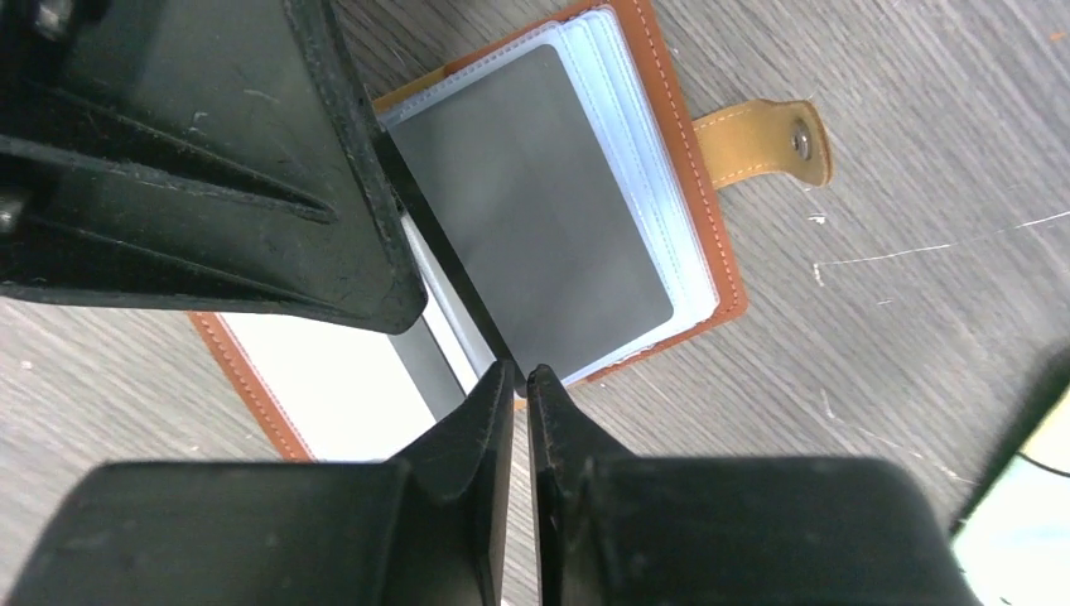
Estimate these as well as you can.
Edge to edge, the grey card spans 4.9 centimeters.
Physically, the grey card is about 8.5 centimeters in length.
